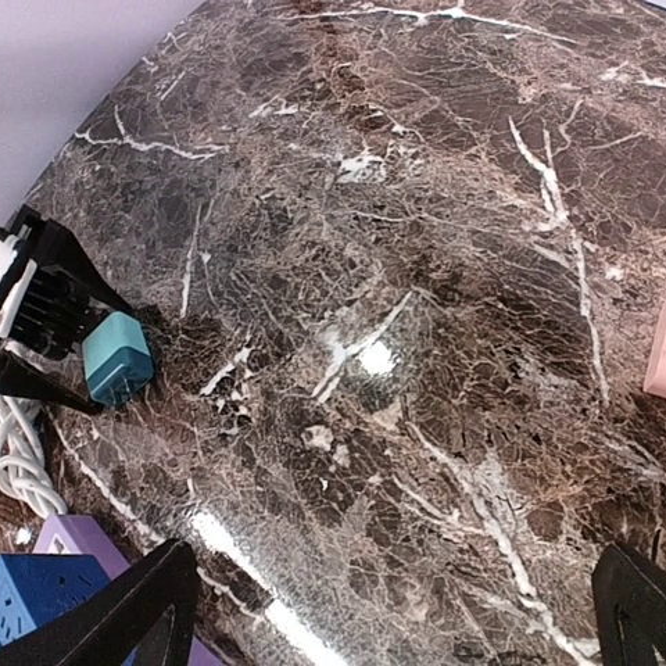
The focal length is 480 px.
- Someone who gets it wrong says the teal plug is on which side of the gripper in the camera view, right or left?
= right
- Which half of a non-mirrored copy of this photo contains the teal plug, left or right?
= left
